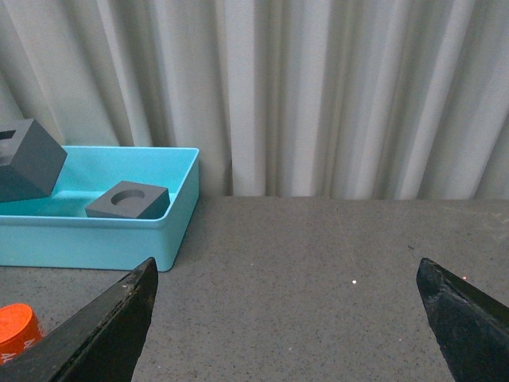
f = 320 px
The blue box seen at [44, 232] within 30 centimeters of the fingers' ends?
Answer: no
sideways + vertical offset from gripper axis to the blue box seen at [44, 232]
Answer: left: 29.4 centimeters, down: 18.8 centimeters
